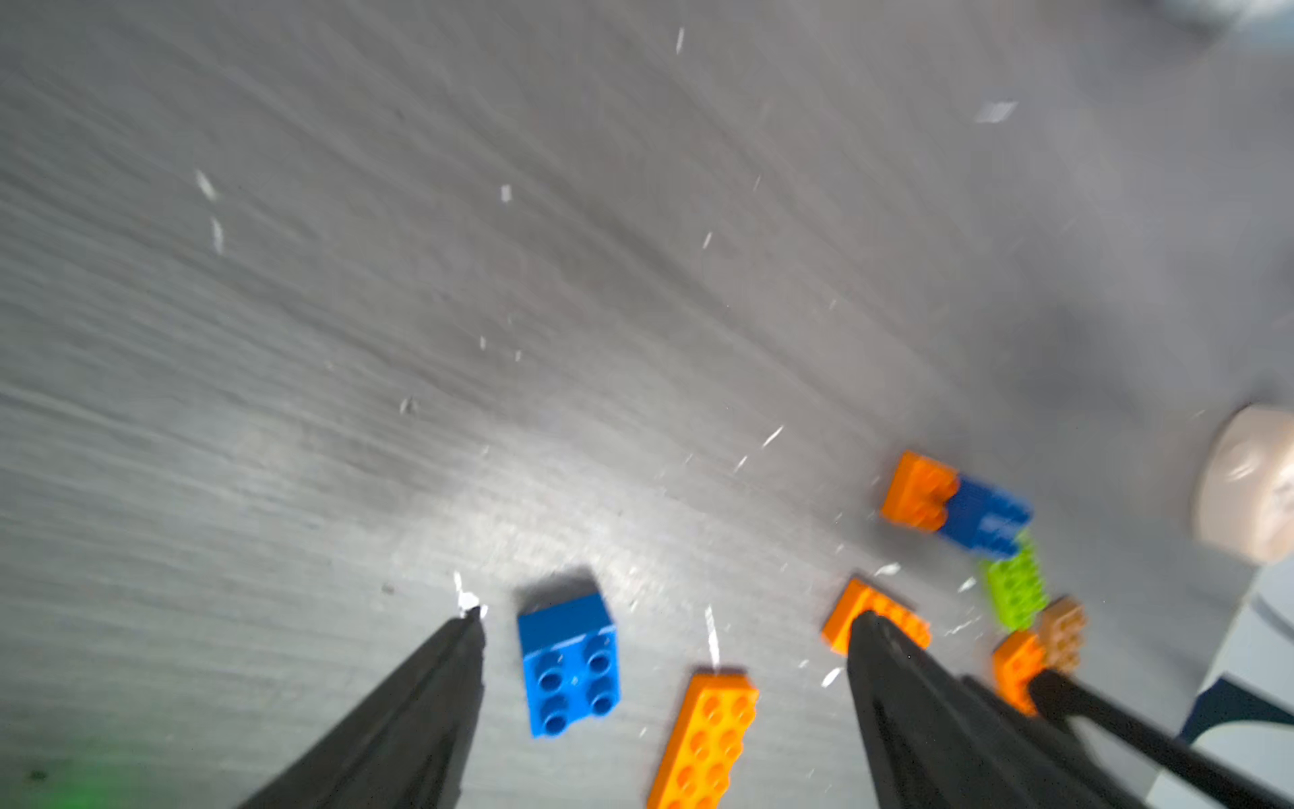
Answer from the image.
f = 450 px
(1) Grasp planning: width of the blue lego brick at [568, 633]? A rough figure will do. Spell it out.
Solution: Three centimetres
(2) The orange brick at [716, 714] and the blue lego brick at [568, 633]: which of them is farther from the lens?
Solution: The orange brick
